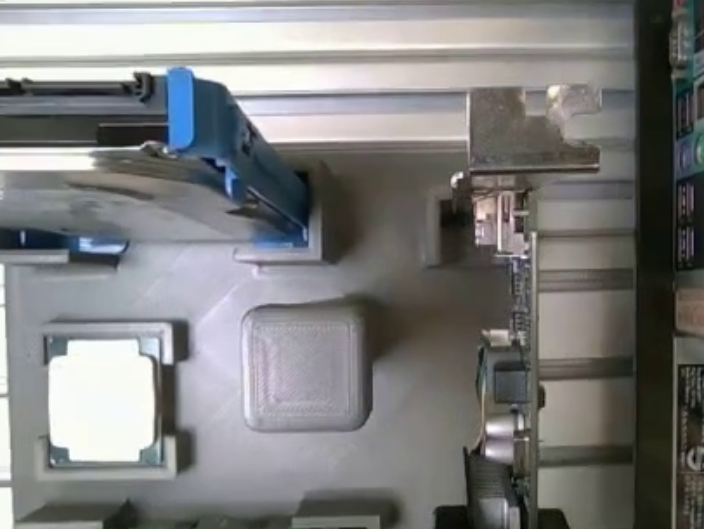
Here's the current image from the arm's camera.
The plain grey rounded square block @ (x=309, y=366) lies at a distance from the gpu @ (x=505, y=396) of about 2 inches.
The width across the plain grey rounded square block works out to 1 inch.
